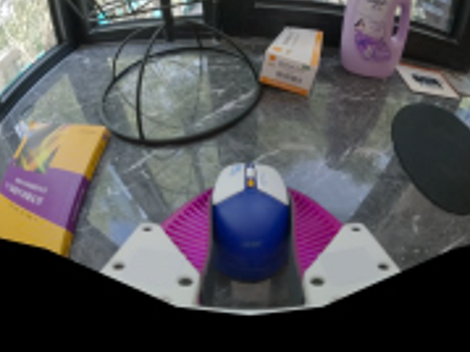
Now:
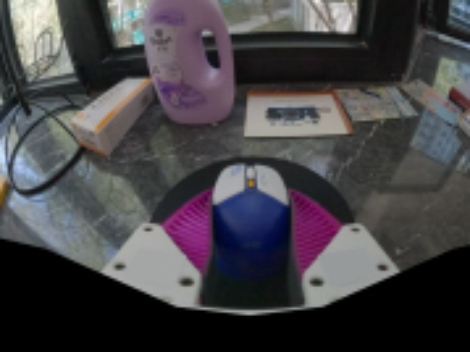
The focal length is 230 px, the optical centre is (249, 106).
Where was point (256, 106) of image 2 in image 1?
[403, 71]
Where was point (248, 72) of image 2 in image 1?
hidden
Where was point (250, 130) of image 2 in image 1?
[412, 86]
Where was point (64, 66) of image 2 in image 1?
[176, 8]
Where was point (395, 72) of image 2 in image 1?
[466, 66]
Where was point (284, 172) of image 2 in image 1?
[444, 115]
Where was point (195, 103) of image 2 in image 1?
[382, 58]
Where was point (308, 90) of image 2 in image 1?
[425, 67]
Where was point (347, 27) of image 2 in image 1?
[443, 27]
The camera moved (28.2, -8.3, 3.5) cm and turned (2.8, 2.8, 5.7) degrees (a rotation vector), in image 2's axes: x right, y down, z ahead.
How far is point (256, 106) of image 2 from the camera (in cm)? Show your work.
Same point in image 1: (403, 71)
Lens distortion: too large to triangulate
Estimated depth ~ 38.4 cm
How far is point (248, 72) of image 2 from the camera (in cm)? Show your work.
Same point in image 1: hidden, so can't triangulate
Estimated depth ~ 42.5 cm
